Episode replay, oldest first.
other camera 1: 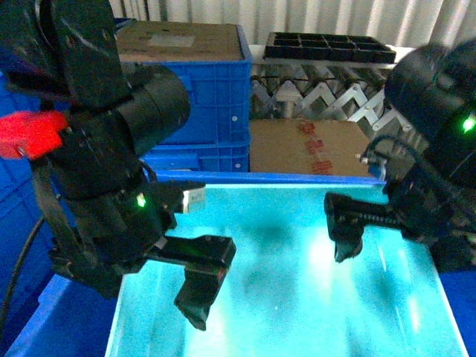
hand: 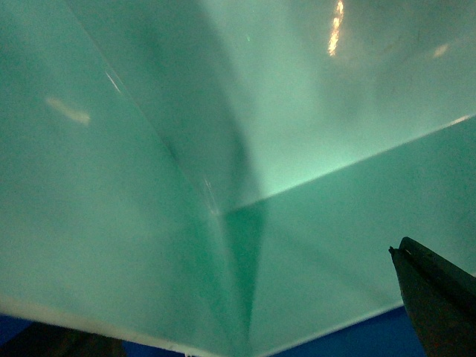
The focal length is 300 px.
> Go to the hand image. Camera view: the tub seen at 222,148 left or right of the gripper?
left
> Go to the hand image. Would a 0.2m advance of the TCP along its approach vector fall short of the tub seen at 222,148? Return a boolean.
false
